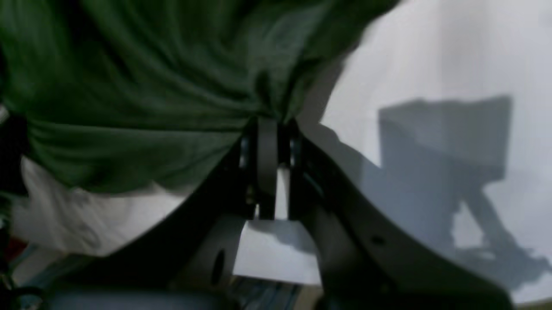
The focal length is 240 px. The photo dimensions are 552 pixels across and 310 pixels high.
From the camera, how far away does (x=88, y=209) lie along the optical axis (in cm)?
27.4

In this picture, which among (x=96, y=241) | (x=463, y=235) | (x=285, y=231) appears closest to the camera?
(x=463, y=235)

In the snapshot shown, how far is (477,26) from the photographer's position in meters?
0.08

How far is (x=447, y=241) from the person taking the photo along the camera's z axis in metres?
0.11

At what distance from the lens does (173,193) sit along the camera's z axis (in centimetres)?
17.9

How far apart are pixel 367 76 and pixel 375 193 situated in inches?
2.24

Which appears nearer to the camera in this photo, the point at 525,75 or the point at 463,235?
the point at 525,75

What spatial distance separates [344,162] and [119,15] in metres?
0.15

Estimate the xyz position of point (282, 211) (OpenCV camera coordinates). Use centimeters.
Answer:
(0.3, 3.5, 14.9)

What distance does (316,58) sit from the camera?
0.10 metres

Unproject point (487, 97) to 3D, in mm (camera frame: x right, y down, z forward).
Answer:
(76, -21, 85)

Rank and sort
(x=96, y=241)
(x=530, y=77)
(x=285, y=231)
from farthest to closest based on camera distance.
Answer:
1. (x=96, y=241)
2. (x=285, y=231)
3. (x=530, y=77)

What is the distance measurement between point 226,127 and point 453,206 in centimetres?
12.0

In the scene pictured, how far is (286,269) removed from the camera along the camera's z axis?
16.9 centimetres

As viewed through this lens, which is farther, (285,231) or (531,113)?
(285,231)

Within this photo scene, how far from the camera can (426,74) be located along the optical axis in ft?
0.29

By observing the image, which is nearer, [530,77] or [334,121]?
[530,77]

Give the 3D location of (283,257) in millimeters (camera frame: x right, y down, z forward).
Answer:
(5, 72, 166)

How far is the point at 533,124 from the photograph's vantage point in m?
0.08

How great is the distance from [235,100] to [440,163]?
0.10 m

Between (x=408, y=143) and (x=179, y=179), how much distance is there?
14.4cm

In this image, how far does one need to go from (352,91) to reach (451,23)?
1.57 inches

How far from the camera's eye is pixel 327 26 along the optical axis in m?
0.09
